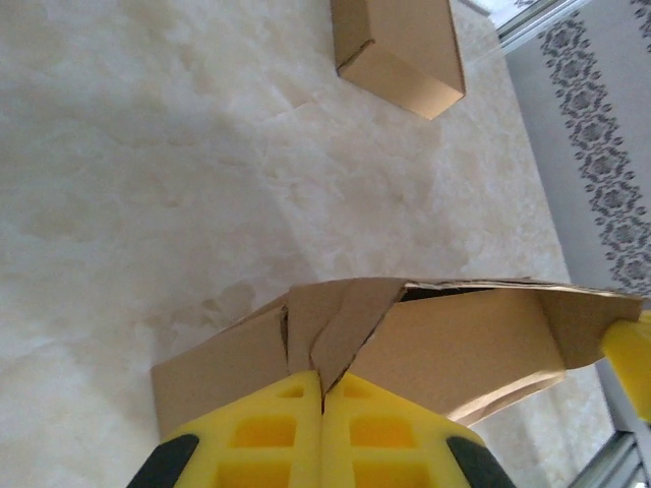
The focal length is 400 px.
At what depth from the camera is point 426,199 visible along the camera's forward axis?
0.441 meters

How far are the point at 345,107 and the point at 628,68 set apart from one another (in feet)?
1.782

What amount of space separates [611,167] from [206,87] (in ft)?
2.181

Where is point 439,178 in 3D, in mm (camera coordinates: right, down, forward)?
(142, -81, 469)

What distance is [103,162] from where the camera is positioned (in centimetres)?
24.0

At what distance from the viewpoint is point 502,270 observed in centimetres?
50.8

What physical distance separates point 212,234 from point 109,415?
0.123 meters

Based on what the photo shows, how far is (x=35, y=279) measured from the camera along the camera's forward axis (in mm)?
205

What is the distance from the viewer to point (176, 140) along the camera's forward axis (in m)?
0.273

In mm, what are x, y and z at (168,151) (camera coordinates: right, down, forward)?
(-101, -64, 268)

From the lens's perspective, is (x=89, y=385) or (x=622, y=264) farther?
(x=622, y=264)

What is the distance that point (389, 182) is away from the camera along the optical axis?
0.407 m

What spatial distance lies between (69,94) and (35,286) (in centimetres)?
11.7

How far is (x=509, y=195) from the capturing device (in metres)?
0.572

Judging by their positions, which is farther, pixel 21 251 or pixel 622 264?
pixel 622 264

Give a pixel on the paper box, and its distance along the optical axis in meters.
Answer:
(449, 346), 0.148 meters

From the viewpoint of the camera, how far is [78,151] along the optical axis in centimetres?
23.3

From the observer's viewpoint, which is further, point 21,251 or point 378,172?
point 378,172
